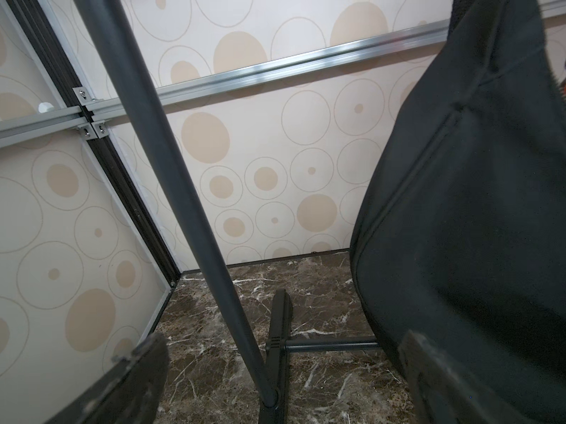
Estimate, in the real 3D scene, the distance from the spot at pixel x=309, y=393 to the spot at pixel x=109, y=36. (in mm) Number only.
455
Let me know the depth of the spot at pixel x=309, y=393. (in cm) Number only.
37.6
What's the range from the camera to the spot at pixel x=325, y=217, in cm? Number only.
61.9
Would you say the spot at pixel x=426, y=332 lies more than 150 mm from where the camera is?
yes
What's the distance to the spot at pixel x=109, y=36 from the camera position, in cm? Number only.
12.8
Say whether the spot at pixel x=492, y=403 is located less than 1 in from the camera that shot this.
no
